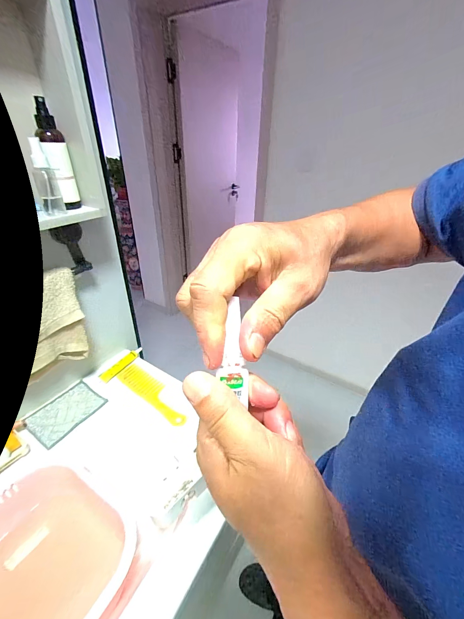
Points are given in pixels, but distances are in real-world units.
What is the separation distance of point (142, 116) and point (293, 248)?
5.001 ft

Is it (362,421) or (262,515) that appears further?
(362,421)

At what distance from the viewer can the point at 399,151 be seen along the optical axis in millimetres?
384

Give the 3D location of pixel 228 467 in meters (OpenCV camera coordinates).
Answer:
(-0.002, 0.085, 0.149)

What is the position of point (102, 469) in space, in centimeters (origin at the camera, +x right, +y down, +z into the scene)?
(-24.6, 30.3, 52.5)

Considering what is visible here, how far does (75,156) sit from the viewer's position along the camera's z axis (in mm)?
483

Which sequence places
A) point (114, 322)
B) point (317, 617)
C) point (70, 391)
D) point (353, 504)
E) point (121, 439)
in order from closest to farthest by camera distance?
point (317, 617) < point (353, 504) < point (121, 439) < point (70, 391) < point (114, 322)

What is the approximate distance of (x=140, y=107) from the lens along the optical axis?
129.3cm

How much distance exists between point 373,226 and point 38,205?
53.6cm

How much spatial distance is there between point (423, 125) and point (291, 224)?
30.5cm

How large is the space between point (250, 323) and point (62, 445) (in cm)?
59.7

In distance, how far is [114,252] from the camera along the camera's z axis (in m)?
0.693

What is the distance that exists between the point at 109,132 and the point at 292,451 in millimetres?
2030

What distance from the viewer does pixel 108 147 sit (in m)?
1.989

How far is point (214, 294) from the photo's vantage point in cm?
16.2

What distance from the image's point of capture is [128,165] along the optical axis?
1.797 meters

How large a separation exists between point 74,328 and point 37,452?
25.3 centimetres

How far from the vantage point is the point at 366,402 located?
30.5 cm

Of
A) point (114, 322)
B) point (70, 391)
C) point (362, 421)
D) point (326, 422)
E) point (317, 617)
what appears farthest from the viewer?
point (326, 422)

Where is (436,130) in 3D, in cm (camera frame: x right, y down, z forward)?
(26.3, -22.9, 35.4)

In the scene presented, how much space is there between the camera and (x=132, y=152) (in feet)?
5.438

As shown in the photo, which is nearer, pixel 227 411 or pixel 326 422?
pixel 227 411

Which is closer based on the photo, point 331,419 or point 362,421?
point 362,421
